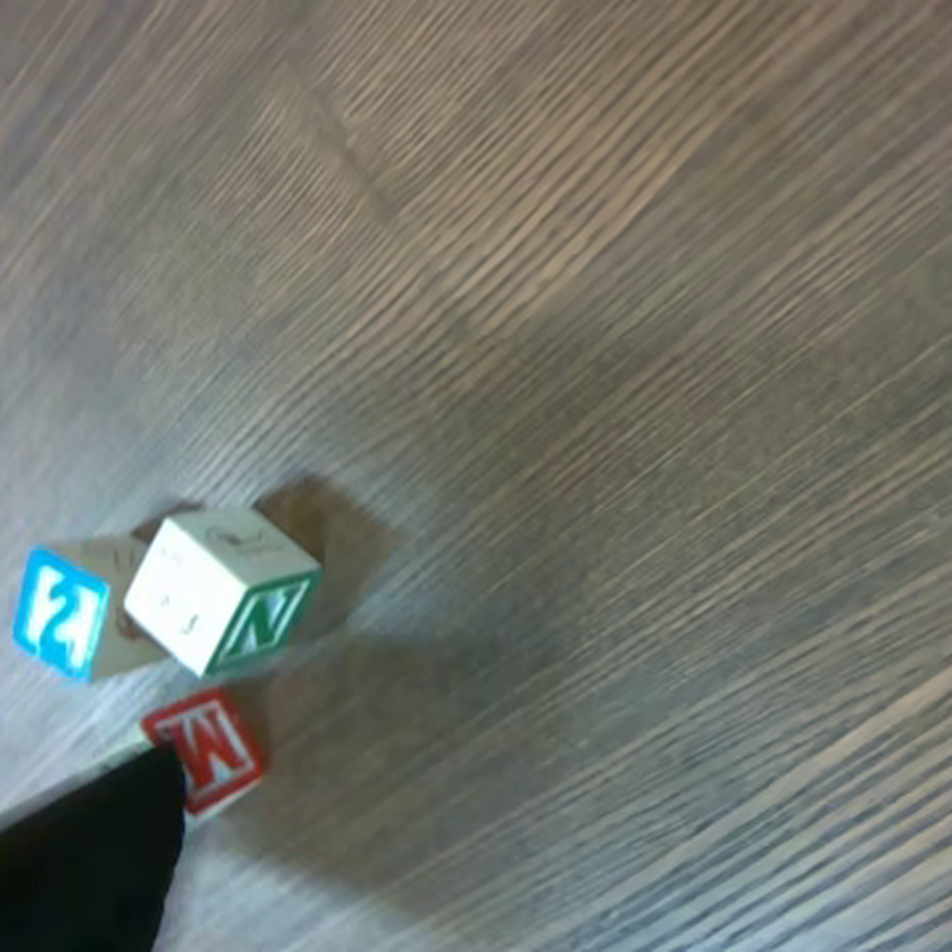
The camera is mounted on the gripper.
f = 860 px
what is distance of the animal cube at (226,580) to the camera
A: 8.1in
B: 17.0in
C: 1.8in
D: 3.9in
A: 8.1in
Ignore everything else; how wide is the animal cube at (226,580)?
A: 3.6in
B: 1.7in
B: 1.7in
